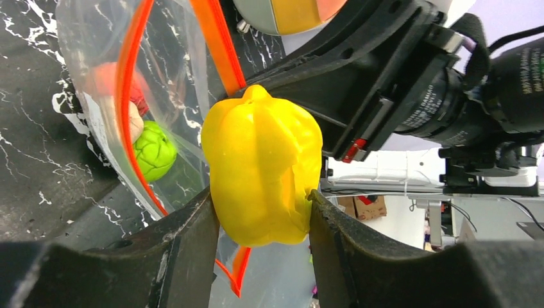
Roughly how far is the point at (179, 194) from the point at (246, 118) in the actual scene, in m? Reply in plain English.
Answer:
Straight-line distance, the point at (179, 194) to the point at (246, 118): 0.332 m.
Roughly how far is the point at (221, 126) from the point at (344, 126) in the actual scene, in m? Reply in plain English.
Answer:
Straight-line distance, the point at (221, 126) to the point at (344, 126): 0.093 m.
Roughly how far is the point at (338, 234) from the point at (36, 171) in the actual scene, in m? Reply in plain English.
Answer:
Straight-line distance, the point at (338, 234) to the point at (36, 171): 0.301 m.
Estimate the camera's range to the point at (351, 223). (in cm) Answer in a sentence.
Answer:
Measured from the camera, the point at (351, 223) is 9.1 cm away.
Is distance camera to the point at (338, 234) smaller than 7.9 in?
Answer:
yes
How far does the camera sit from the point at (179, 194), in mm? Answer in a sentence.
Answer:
In camera coordinates, the point at (179, 194) has a depth of 408 mm.
